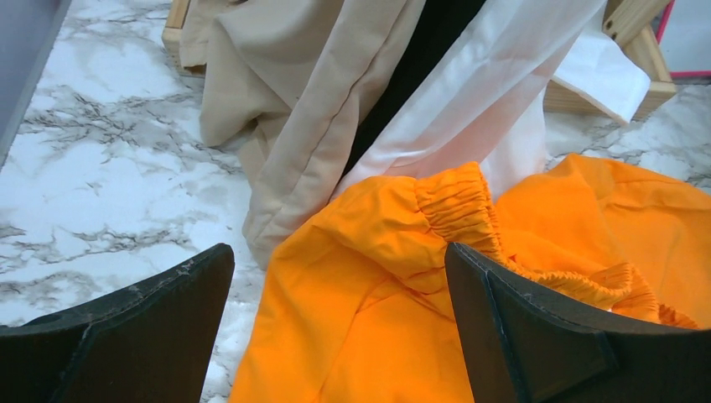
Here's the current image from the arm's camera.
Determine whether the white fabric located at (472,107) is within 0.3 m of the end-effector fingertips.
Yes
